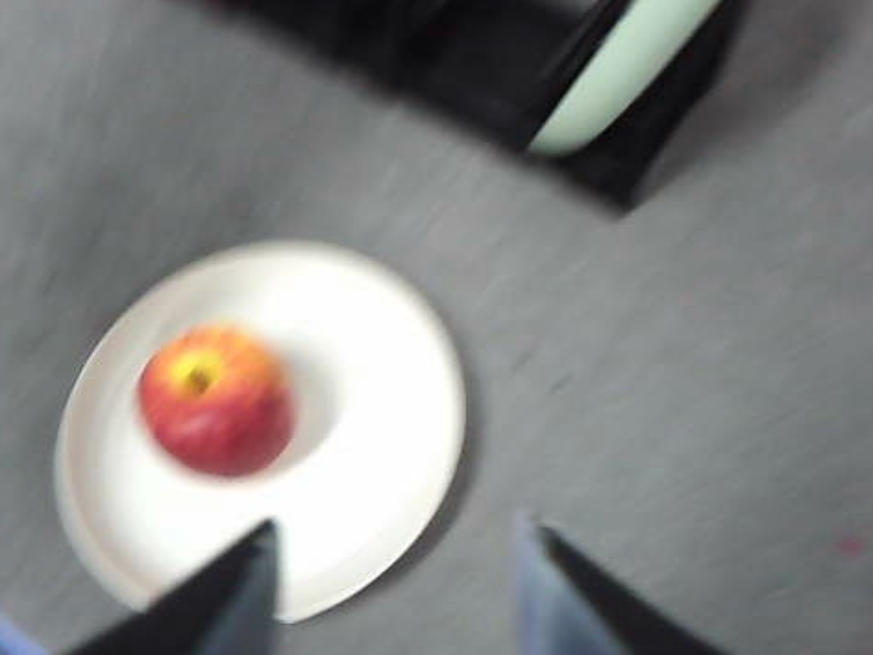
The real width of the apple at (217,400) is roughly 75 mm.
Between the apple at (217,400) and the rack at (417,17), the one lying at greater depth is the rack.
